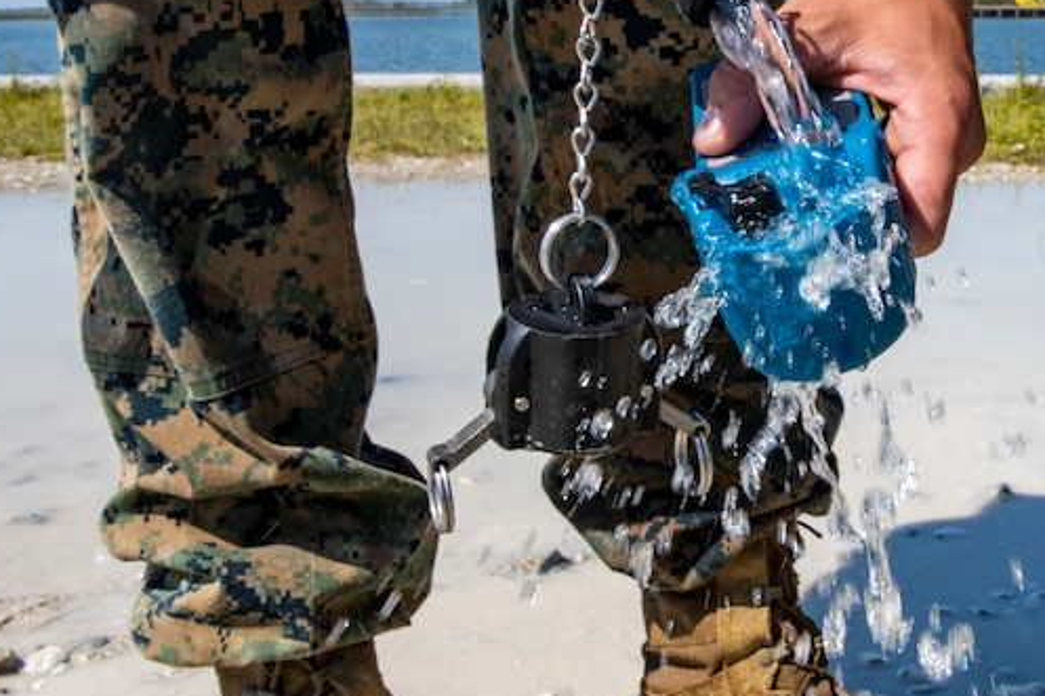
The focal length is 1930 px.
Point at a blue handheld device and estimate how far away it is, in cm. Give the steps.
Location: (804, 242)
Edge pixels: (711, 66), (837, 371)
Apparent size = sqrt((837 - 711)^2 + (371 - 66)^2) = 330 px
Physical size ≈ 16.2 cm
Depth = focal length * physical size / apparent size = 1930 * 16.2 / 330 = 94.7 cm
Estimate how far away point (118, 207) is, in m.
1.320
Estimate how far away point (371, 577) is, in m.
1.360
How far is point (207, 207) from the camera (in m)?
1.350
